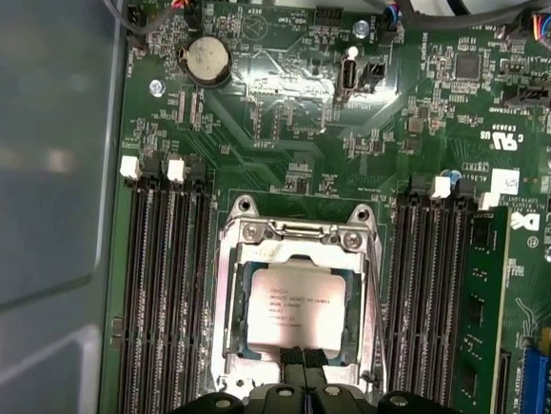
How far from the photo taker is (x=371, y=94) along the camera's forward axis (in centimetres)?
17.9

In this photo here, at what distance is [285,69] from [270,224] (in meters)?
0.074

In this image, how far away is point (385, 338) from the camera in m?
0.175

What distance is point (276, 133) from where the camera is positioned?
17.9cm

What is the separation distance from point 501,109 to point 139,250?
18.4cm

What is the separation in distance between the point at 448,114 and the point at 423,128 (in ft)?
0.047

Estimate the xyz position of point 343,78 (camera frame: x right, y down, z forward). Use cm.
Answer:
(3.0, -5.7, 16.8)

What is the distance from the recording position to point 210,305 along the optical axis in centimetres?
17.7

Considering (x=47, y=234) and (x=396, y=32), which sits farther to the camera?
(x=396, y=32)

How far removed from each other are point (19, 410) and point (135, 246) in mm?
75

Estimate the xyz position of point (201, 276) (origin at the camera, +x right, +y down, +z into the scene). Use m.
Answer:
(-0.035, 0.033, 0.177)

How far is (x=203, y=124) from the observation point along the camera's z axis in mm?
180

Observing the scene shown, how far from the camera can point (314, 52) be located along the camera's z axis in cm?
18.0

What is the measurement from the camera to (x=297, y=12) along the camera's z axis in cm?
18.1

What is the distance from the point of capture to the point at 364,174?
0.585 ft

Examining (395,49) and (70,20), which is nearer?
(70,20)

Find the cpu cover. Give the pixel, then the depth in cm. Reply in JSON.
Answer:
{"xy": [294, 233], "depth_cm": 17.2}
